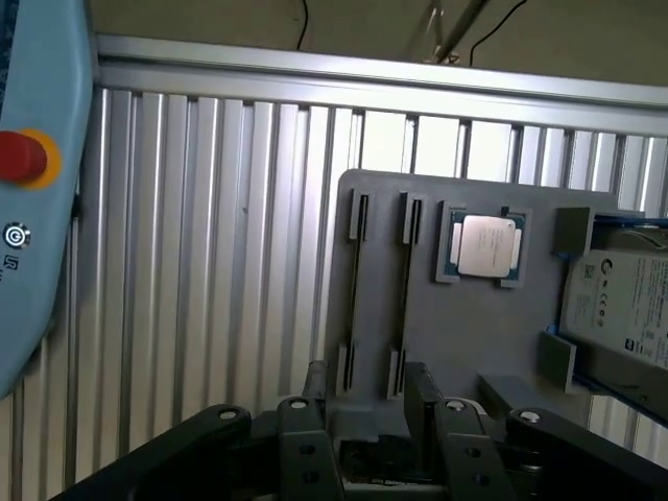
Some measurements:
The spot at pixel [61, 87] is 49 mm above the table.
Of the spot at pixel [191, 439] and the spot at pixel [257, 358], the spot at pixel [191, 439] is higher.
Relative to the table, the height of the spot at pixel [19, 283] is 43 mm.
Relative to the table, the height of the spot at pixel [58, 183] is 46 mm.
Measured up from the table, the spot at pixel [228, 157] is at 0 mm.
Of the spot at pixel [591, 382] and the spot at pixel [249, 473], the spot at pixel [249, 473] is higher.
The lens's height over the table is 304 mm.
